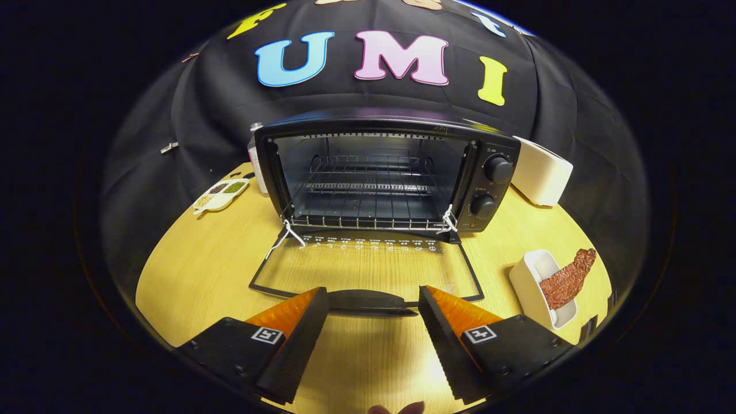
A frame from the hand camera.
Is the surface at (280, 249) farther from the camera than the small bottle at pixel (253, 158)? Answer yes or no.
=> no
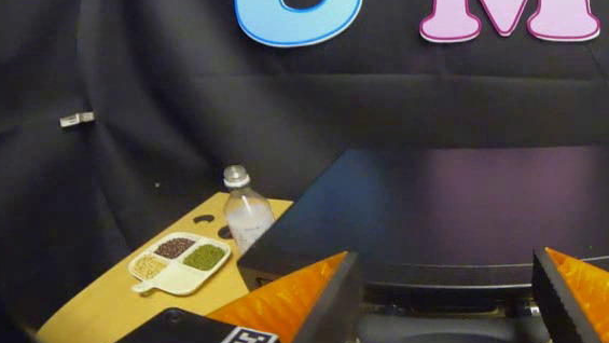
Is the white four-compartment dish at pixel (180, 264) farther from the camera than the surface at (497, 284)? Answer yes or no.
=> yes
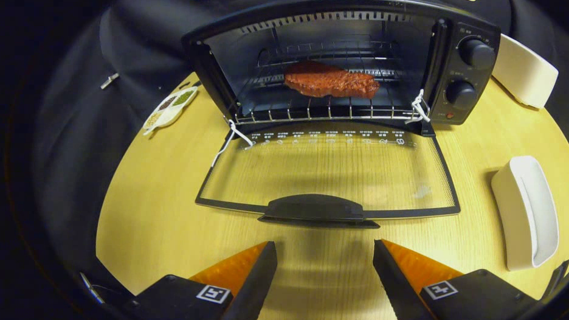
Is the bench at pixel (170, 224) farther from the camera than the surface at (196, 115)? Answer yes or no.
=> no
